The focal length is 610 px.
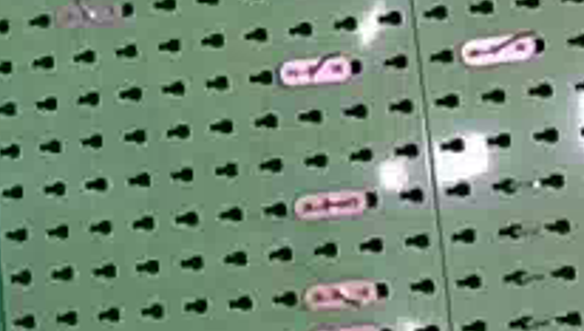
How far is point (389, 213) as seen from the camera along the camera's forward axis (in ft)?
2.240

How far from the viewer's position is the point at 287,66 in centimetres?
68.9

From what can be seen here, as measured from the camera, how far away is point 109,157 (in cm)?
66.3

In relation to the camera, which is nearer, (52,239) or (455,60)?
(52,239)

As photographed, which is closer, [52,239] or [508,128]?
[52,239]

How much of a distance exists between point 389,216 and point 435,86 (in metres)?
0.150

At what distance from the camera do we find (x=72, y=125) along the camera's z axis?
2.176ft

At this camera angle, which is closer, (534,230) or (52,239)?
(52,239)

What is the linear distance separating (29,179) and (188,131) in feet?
0.618

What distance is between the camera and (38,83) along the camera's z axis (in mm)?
665

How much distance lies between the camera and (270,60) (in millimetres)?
689

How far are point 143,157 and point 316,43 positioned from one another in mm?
229

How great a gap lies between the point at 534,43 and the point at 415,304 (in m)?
0.311

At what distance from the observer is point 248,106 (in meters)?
0.681

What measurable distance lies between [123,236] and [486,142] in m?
0.405

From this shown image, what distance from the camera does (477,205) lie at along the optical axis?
27.19 inches

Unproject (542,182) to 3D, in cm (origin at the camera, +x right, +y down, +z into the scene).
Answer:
(26.9, 1.9, 71.9)

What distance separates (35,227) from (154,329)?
176 millimetres

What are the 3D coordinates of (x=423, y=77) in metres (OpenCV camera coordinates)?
(0.139, -0.095, 0.699)

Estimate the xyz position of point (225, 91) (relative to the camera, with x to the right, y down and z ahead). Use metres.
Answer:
(-0.076, -0.082, 0.679)

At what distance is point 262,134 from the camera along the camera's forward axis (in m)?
0.678
